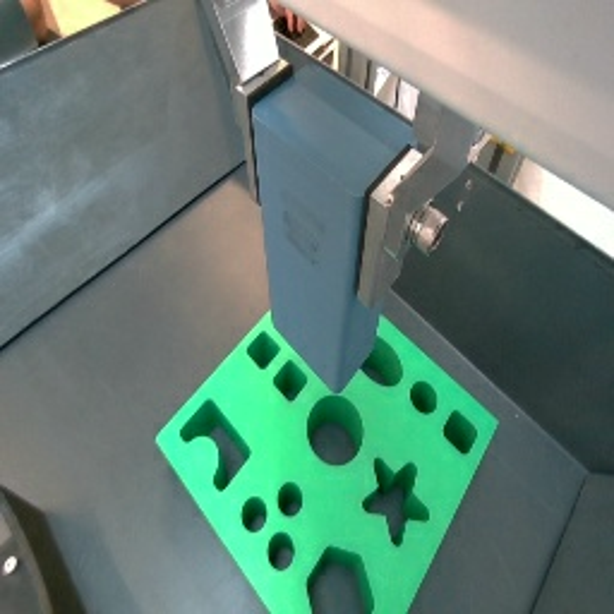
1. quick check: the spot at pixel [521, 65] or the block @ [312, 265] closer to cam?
The spot at pixel [521, 65].
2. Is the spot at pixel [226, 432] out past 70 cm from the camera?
Nope.
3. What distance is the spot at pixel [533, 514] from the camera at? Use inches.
14.1 in.
